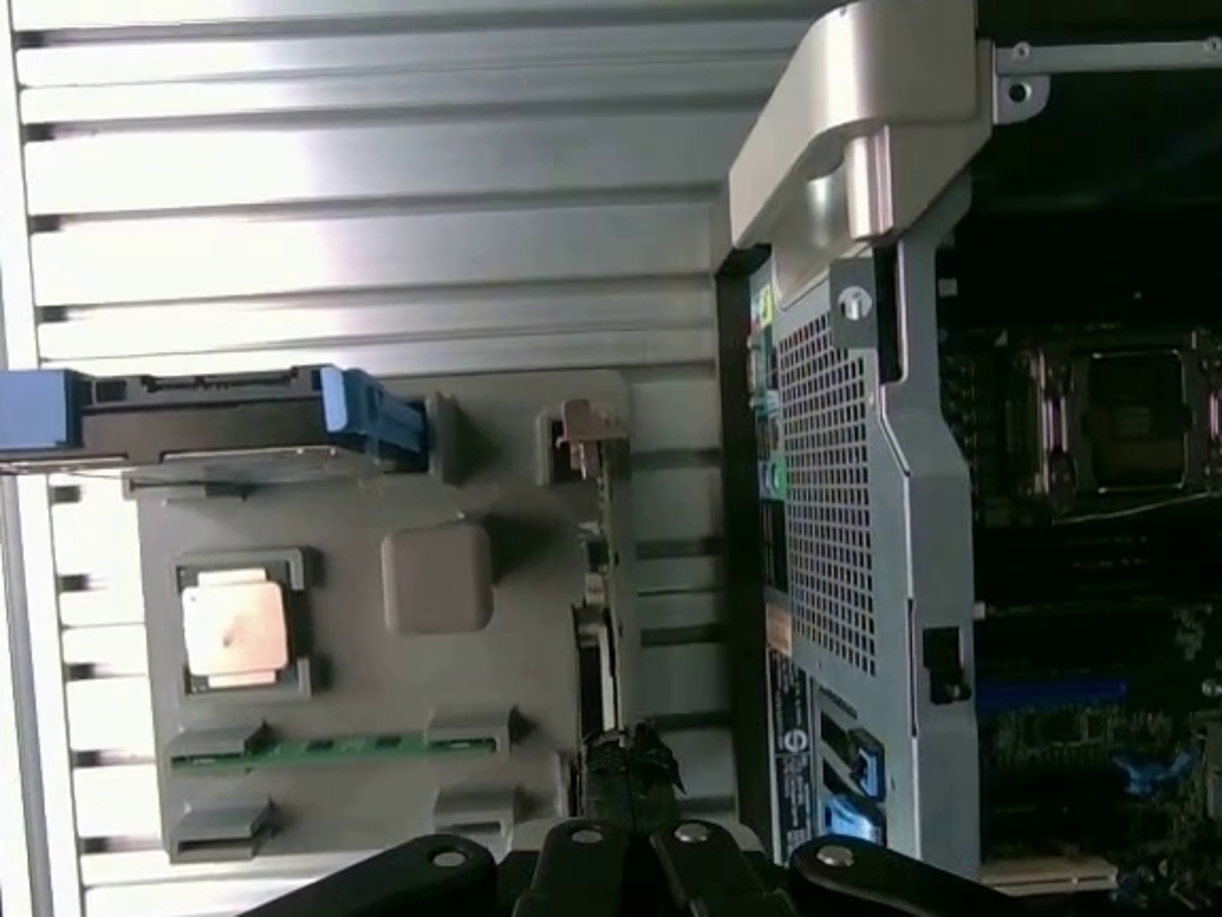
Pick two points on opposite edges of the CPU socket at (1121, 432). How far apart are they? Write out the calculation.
True size ≈ 7.7 cm
Endpoints: (1119, 333), (1124, 511)
Apparent size = √((1124 - 1119)² + (511 - 333)²) = 178 px
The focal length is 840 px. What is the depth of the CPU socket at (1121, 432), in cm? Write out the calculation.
Distance from the camera = focal length · true size / apparent size = 840 · 7.7 / 178 = 36.3 cm
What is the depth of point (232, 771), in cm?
34.4
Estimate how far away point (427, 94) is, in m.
0.367
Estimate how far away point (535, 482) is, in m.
0.372
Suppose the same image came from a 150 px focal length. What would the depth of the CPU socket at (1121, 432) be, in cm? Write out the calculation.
Distance from the camera = focal length · true size / apparent size = 150 · 7.7 / 178 = 6.5 cm
